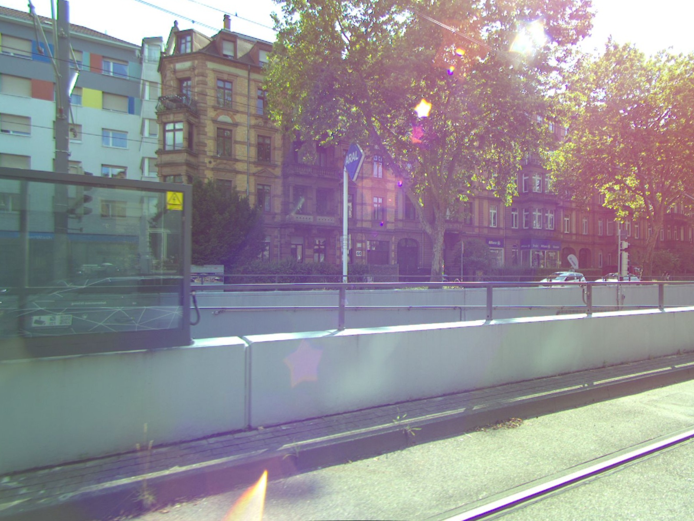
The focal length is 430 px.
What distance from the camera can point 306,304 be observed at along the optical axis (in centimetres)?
1235

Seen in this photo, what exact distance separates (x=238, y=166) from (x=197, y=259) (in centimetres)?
981

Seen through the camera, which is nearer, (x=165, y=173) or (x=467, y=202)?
(x=165, y=173)

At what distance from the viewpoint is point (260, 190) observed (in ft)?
106

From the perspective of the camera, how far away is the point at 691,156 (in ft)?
98.1

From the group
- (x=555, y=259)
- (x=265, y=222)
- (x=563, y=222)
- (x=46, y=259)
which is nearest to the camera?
(x=46, y=259)

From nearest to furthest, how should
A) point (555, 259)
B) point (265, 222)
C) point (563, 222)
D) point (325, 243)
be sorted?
point (265, 222) → point (325, 243) → point (555, 259) → point (563, 222)

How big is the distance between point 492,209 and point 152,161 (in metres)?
32.1

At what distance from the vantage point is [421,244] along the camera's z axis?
39.2 meters

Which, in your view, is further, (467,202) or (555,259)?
(555,259)

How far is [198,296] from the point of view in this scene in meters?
11.0

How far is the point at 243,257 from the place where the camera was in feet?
84.1

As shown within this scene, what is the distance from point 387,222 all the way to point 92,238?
35.1 metres

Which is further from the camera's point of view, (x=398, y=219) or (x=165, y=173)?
(x=398, y=219)

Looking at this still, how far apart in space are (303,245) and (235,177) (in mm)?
6975

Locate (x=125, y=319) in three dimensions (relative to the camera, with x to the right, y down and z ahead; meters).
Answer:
(-5.22, 1.34, 10.24)

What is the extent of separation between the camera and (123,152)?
118 feet

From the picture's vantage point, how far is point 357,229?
119 feet

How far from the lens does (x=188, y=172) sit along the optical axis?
25113mm

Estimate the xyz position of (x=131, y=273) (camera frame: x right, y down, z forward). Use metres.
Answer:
(-1.54, 0.09, 3.12)

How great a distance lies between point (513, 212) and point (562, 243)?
9.69 m

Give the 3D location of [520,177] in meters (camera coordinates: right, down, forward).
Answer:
(18.81, -8.62, 45.62)

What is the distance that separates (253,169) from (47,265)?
98.8ft
